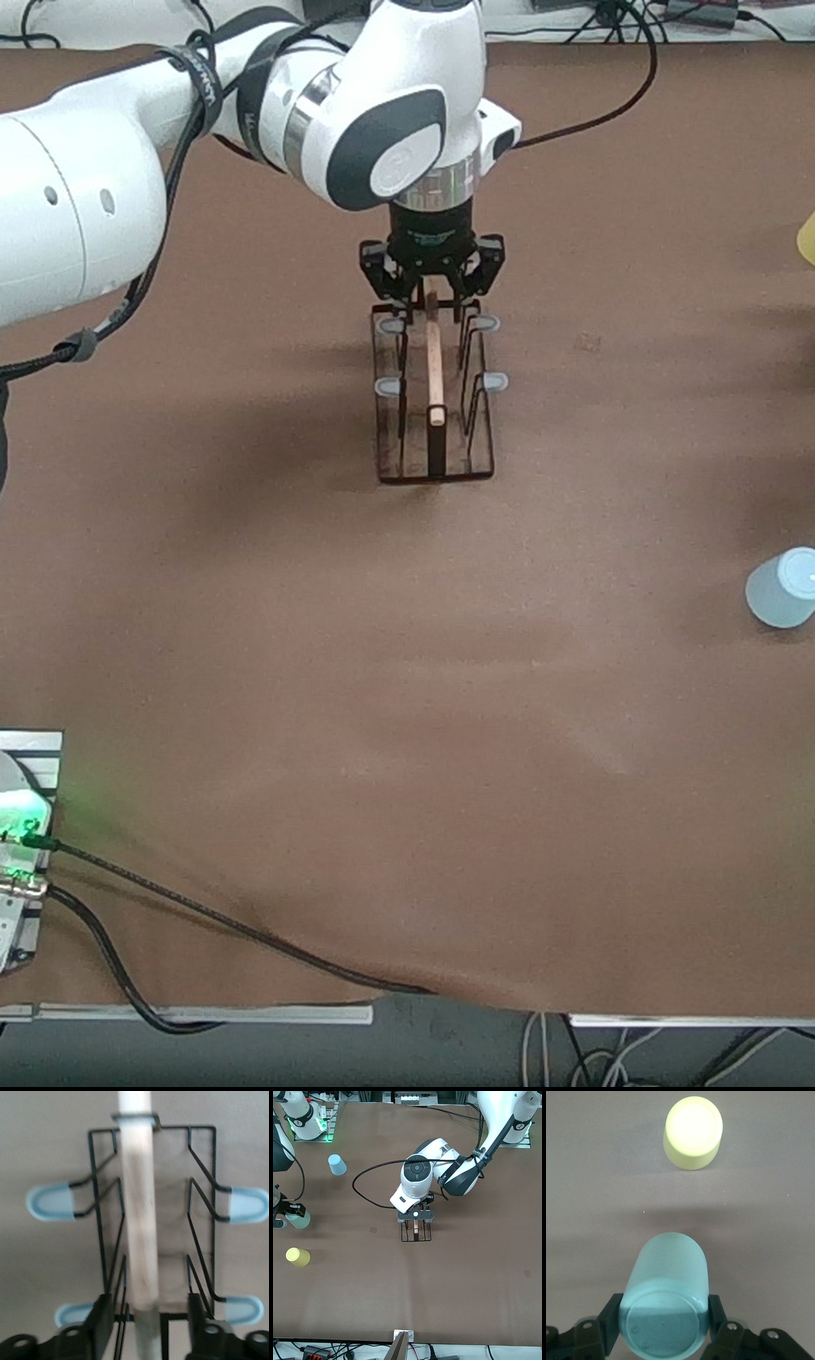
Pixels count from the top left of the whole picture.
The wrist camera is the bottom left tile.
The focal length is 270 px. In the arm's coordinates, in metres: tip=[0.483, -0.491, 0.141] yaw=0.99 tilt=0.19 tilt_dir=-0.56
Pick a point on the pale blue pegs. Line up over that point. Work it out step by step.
Pale blue pegs: at (249, 1206)
Spot straight below the gripper: (150, 1306)
Gap right in the image ≈ 0.062 m
Gap up in the image ≈ 0.060 m
Image right, in the arm's axes = (cos(yaw), sin(yaw)) = (cos(0.99), sin(0.99)) = (0.549, 0.836)
Image up, in the arm's axes = (-sin(yaw), cos(yaw)) = (-0.836, 0.549)
Move = gap right × image right + gap up × image up = 0.062 × (0.549, 0.836) + 0.060 × (-0.836, 0.549) = (-0.016, 0.085) m
New position = tip + move = (0.483, -0.491) + (-0.016, 0.085) = (0.467, -0.406) m
Length of the move = √((-0.016)² + 0.085²) = 0.086 m
Lined up before the move (within 0.02 m)? 0.086 ≥ 0.02, so no
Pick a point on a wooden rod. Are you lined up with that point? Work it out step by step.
Wooden rod: at (139, 1211)
Spot straight below the gripper: (150, 1306)
Gap right in the image ≈ -0.003 m
Gap up in the image ≈ 0.061 m
Image right, in the arm's axes = (cos(yaw), sin(yaw)) = (cos(0.99), sin(0.99)) = (0.549, 0.836)
Image up, in the arm's axes = (-sin(yaw), cos(yaw)) = (-0.836, 0.549)
Move = gap right × image right + gap up × image up = -0.003 × (0.549, 0.836) + 0.061 × (-0.836, 0.549) = (-0.053, 0.031) m
New position = tip + move = (0.483, -0.491) + (-0.053, 0.031) = (0.430, -0.460) m
Length of the move = √((-0.053)² + 0.031²) = 0.061 m
Lined up (within 0.02 m)? 0.061 ≥ 0.02, so no
